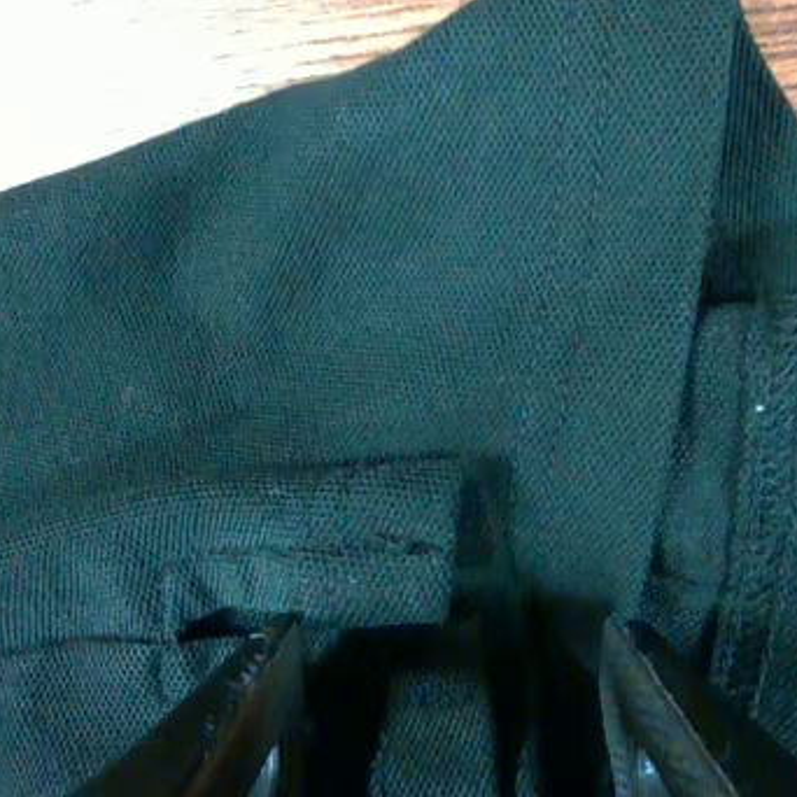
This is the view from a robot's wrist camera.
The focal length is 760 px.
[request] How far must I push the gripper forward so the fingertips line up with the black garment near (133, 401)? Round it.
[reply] That'd be 4cm.
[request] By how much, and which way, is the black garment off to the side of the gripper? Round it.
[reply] About 5cm left, I think.
